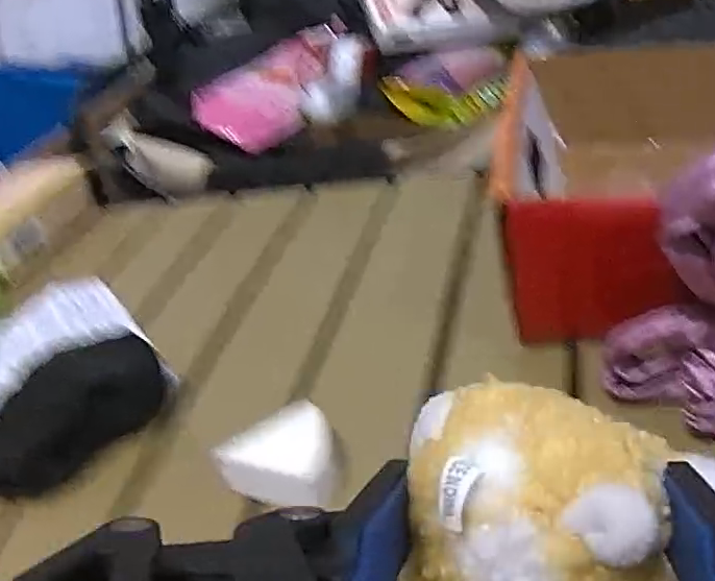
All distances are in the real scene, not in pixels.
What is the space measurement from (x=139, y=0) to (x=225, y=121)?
0.271 meters

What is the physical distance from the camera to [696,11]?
0.503 meters

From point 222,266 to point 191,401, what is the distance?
13.2cm

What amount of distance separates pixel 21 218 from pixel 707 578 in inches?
21.05

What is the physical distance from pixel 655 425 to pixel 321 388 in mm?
146

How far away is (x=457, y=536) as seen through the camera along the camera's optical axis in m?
0.127

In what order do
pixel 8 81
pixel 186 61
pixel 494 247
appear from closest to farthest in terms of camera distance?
pixel 494 247
pixel 186 61
pixel 8 81

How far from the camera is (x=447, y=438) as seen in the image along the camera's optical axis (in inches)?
5.43

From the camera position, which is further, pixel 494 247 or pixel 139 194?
pixel 139 194

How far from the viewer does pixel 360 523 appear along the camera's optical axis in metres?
0.113

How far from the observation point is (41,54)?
1177 mm

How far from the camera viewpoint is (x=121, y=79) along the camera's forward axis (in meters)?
0.804

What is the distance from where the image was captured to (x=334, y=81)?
0.624 metres

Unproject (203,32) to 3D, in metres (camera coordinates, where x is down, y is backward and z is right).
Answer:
(-0.285, -0.840, -0.184)

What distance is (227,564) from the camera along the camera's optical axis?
0.324ft

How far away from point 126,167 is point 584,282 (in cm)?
51.6

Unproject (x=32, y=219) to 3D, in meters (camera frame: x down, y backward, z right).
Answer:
(-0.050, -0.541, -0.244)

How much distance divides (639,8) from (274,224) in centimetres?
33.0

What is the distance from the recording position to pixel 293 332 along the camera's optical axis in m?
0.391

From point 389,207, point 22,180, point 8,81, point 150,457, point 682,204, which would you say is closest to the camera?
point 682,204

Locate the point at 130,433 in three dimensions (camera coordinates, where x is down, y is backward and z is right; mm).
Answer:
(64, -344, -106)

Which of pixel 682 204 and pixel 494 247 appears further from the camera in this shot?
pixel 494 247

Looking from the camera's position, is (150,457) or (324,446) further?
(150,457)
